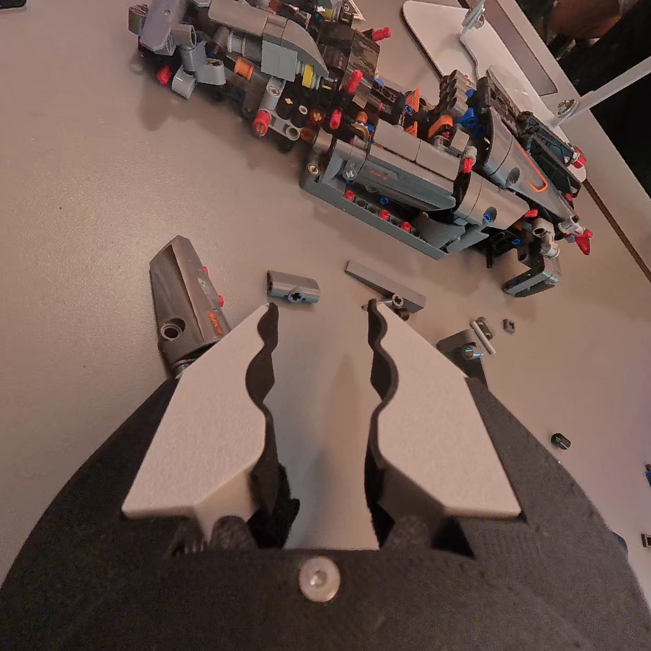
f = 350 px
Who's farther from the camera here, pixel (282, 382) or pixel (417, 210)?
Pixel (417, 210)
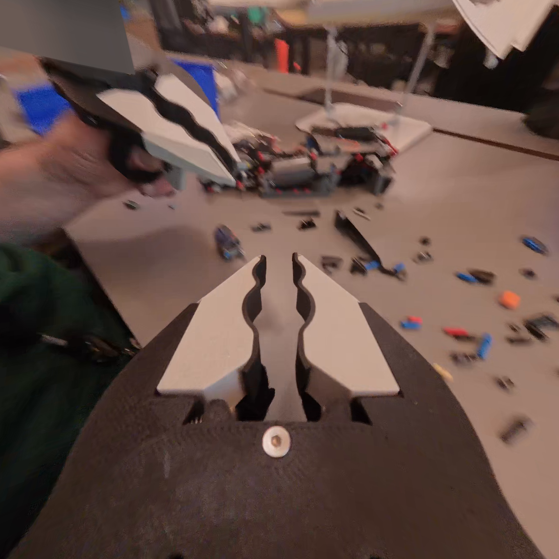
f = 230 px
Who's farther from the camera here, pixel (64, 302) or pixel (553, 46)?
Pixel (553, 46)
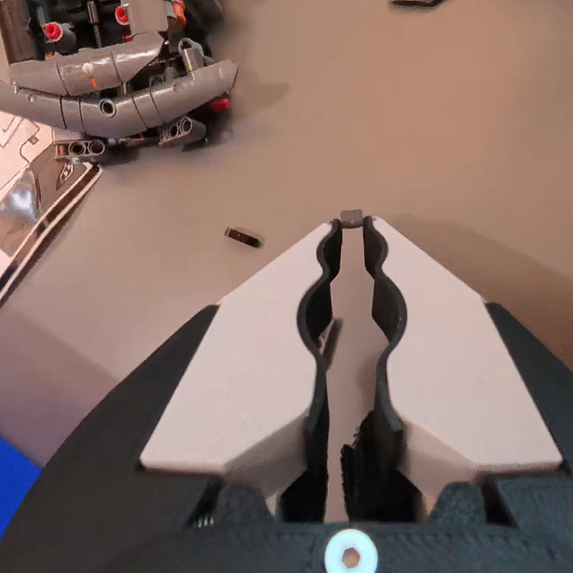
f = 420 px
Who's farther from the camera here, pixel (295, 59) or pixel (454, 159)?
Pixel (295, 59)
